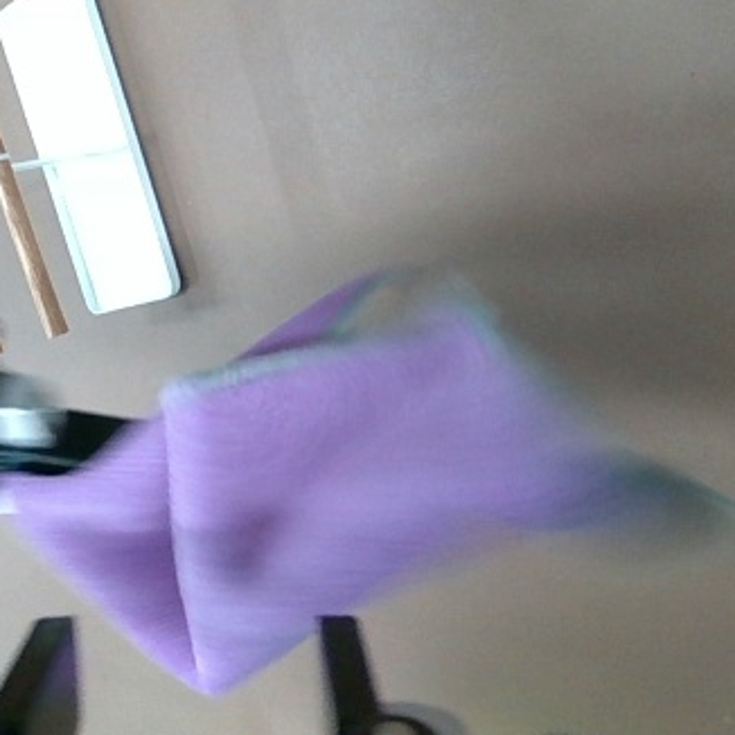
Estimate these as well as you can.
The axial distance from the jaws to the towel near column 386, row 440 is 6.6 centimetres.
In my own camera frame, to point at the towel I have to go up.
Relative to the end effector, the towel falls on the right.
